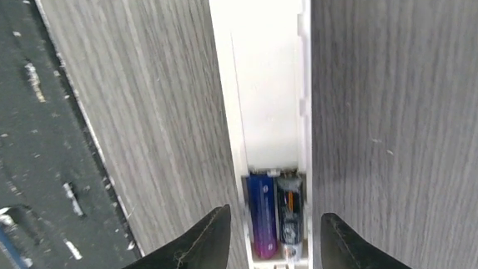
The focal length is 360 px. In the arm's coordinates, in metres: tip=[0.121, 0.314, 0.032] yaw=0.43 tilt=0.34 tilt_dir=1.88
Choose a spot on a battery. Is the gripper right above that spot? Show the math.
Battery: pixel (260, 183)
Going straight down, the gripper lands at: (274, 216)
Offset right in the picture: about -0.005 m
Offset up in the picture: about 0.019 m
Picture right, in the arm's axes = (cos(yaw), sin(yaw)) = (cos(0.43), sin(0.43)) = (0.909, 0.417)
Picture up, in the arm's axes = (-sin(yaw), cos(yaw)) = (-0.417, 0.909)
Move = offset right * picture right + offset up * picture up = -0.005 * (0.909, 0.417) + 0.019 * (-0.417, 0.909) = (-0.012, 0.015) m
New position = tip + move = (0.121, 0.314) + (-0.012, 0.015) = (0.109, 0.329) m
Length of the move = sqrt((-0.012)^2 + 0.015^2) = 0.019 m
Lined up (within 0.02 m)? 0.019 < 0.02, so yes
